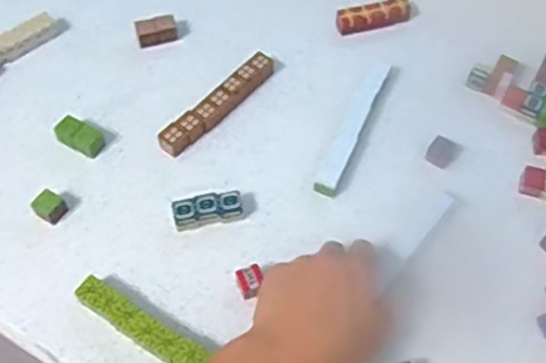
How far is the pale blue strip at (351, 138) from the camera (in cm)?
68.6
